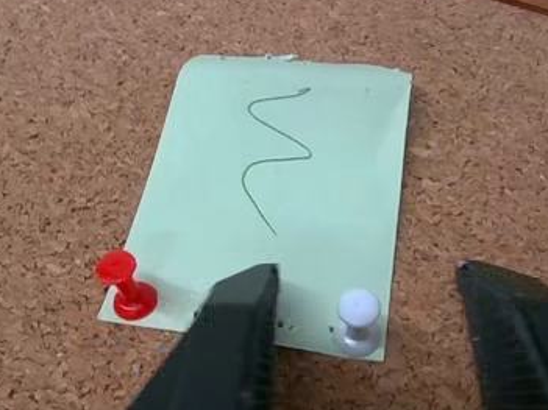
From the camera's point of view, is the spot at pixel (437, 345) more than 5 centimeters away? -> yep
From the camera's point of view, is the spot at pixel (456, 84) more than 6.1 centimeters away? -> yep
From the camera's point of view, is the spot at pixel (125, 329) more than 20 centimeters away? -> nope
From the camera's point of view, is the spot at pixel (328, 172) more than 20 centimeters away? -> nope
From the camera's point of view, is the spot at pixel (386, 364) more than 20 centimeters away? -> nope
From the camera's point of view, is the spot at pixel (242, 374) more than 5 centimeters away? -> yep
